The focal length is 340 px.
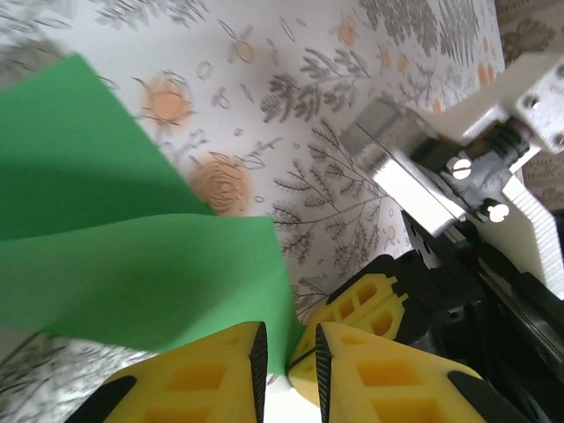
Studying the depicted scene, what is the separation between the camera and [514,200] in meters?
0.10

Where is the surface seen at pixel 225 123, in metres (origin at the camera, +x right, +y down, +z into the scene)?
(-0.025, -0.036, 0.141)

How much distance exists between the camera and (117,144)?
0.359 feet

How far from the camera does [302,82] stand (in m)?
0.18

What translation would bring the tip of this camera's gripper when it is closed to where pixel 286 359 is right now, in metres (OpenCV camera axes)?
(-0.001, 0.032, 0.061)

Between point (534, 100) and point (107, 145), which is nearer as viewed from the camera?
point (534, 100)

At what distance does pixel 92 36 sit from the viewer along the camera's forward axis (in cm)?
10.7

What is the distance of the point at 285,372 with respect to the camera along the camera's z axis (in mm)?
155

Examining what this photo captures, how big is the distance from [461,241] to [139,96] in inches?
5.32

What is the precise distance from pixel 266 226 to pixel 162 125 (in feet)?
0.18

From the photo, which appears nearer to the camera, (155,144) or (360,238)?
(155,144)

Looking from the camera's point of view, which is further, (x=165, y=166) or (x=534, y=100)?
(x=165, y=166)

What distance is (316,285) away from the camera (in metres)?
0.17

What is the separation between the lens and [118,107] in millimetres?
110

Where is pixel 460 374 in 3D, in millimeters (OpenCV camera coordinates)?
(32, 30, 62)

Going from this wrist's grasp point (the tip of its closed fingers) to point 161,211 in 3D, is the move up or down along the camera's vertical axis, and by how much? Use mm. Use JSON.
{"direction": "up", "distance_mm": 35}

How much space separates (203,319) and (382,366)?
0.240ft

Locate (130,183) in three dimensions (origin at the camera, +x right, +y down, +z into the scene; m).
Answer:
(-0.051, -0.009, 0.112)

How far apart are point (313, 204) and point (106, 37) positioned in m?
0.11

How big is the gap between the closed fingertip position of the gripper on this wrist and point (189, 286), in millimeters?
44

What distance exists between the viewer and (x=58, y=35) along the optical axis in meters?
0.10

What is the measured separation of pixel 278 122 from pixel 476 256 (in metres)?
0.10

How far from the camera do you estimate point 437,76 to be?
314 mm

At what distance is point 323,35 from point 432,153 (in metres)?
0.13

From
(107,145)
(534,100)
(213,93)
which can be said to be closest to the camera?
(534,100)

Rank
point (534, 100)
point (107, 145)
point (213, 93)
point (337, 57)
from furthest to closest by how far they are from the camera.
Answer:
point (337, 57) > point (213, 93) > point (107, 145) > point (534, 100)

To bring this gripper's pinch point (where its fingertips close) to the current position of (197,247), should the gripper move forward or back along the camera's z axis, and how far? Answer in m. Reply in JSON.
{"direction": "forward", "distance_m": 0.026}
